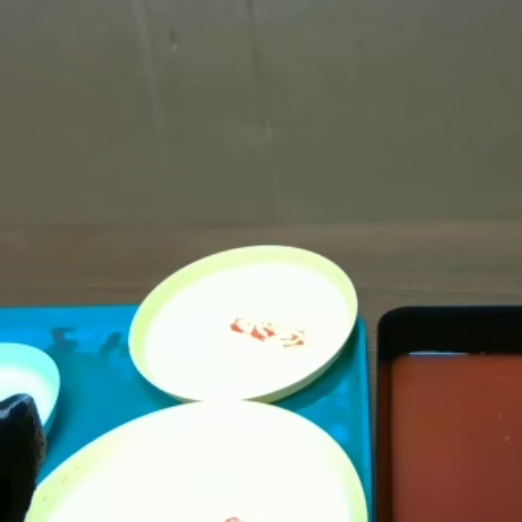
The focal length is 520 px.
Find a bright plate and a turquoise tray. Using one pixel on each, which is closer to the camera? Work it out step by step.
Bright plate: pixel (211, 461), depth ≈ 30.9 cm
Turquoise tray: pixel (79, 332), depth ≈ 47.2 cm
Compare the depths: 30.9 < 47.2
Answer: bright plate
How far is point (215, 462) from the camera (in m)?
0.308
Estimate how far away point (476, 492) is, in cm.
27.5
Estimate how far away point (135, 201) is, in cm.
69.8
